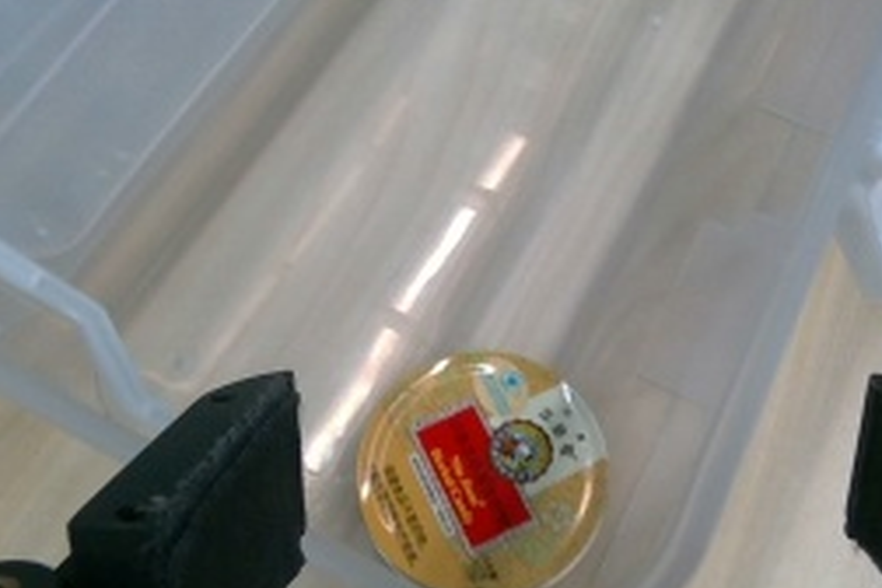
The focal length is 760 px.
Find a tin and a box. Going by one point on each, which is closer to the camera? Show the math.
Tin: at (481, 474), depth ~ 20.9 cm
Box: at (750, 386), depth ~ 25.1 cm
Depths: 20.9 < 25.1
Closer to the camera: tin
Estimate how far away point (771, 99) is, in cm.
29.4
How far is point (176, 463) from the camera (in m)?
0.074
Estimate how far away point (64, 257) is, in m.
0.263
